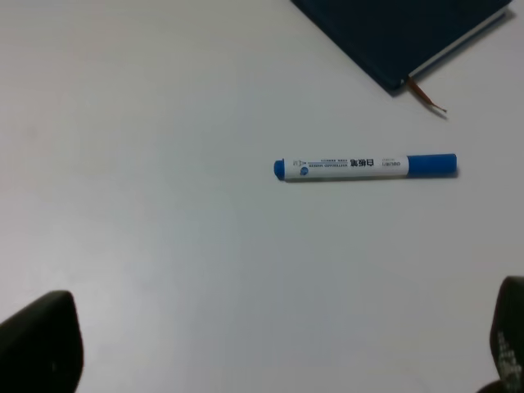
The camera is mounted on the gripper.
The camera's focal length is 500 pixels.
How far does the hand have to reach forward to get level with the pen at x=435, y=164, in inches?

10.5 inches.

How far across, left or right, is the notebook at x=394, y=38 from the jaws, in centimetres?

11.1 centimetres to the right to line up with the notebook at x=394, y=38.

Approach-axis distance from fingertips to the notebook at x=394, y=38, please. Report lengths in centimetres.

Approximately 35.5 centimetres.

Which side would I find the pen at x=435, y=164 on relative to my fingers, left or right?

Looks like right.

